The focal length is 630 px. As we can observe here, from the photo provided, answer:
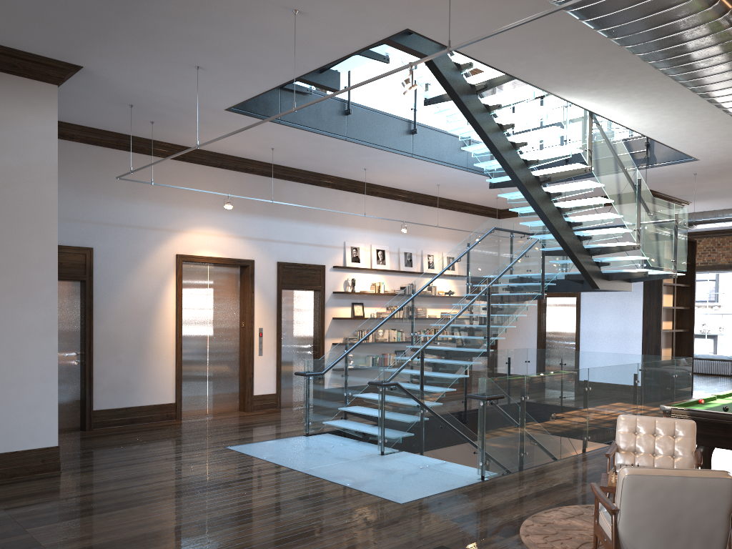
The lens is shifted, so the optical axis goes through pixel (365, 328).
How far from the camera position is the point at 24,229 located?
6647mm

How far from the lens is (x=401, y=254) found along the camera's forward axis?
13651 mm

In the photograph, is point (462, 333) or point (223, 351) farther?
point (223, 351)

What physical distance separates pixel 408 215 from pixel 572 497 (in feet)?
28.6

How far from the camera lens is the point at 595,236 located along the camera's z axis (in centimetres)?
943

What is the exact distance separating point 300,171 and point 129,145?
3148 millimetres

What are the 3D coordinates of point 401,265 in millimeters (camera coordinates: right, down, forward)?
(761, -1357, 13631)

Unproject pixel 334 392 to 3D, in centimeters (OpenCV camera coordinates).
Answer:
(-46, 95, 946)

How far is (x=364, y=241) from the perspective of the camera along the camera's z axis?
42.6 feet

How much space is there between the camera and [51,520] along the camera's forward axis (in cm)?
538

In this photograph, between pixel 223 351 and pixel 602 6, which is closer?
pixel 602 6

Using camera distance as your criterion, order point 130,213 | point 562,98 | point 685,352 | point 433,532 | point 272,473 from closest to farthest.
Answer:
point 433,532
point 272,473
point 562,98
point 130,213
point 685,352

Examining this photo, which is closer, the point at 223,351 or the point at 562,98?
the point at 562,98

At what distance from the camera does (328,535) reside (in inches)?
200

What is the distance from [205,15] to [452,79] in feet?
10.1

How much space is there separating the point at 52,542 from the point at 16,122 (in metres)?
4.31

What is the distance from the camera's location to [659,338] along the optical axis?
13172 millimetres

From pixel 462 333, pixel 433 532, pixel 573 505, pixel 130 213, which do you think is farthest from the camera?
pixel 130 213

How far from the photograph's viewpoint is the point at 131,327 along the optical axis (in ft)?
32.0

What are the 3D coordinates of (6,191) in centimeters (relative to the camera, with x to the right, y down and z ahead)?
(-370, -141, 652)

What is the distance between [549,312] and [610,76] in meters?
8.85

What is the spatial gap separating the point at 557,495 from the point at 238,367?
6.66 meters

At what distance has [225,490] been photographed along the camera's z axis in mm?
6316
